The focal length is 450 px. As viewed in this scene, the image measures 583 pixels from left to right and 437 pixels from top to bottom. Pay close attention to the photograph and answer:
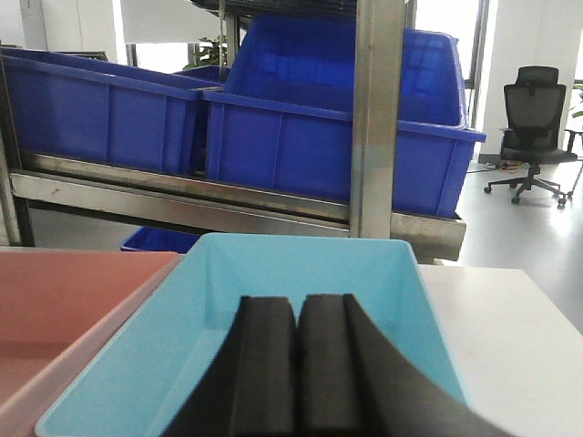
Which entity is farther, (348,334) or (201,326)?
(201,326)

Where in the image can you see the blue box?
[301, 259]

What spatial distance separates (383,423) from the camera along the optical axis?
0.213 ft

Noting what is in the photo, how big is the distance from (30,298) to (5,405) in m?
0.241

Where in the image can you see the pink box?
(64, 301)

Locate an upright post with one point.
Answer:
(378, 119)

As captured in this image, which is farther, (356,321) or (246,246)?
(246,246)

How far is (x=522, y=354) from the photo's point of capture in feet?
1.601

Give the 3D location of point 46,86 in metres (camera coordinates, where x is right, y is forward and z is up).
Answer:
(-0.423, 0.782, 0.201)

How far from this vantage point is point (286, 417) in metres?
0.071

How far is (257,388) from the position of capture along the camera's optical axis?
0.253ft

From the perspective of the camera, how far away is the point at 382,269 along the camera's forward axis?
0.538 m

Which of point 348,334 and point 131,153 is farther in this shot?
point 131,153

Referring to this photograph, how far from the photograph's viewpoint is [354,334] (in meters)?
0.094

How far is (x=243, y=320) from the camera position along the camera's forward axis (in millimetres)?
99

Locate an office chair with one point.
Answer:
[533,127]

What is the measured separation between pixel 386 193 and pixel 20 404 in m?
0.537

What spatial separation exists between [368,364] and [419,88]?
3.353ft

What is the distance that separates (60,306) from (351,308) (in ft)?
1.515

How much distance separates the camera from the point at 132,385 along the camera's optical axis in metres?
0.341

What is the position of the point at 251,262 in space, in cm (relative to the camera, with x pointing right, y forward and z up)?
(-4.7, 52.3, -7.0)
